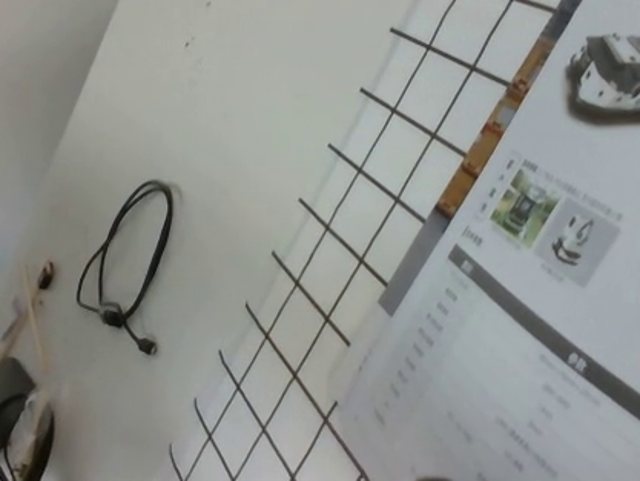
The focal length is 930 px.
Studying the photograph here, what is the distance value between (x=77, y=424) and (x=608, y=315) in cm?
58.1

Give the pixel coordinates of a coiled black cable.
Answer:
[131, 263]

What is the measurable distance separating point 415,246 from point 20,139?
936mm

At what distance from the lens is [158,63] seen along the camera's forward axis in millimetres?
934

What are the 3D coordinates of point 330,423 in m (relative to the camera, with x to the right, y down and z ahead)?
(0.006, 0.101, 0.510)

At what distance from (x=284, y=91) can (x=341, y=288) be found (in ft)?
0.666

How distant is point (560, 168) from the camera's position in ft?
1.340

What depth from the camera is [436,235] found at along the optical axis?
18.93 inches

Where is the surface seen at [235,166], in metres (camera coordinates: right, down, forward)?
(-0.065, -0.057, 0.721)

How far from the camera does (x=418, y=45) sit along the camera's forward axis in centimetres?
57.0

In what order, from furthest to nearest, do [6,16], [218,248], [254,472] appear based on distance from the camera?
[6,16]
[218,248]
[254,472]

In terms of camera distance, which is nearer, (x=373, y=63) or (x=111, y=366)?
(x=373, y=63)

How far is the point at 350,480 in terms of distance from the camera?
1.576 feet

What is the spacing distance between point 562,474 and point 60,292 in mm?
716

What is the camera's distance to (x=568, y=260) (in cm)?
38.0

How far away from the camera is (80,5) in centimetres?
121.9

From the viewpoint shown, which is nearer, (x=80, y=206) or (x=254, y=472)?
(x=254, y=472)

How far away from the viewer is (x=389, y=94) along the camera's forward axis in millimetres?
578
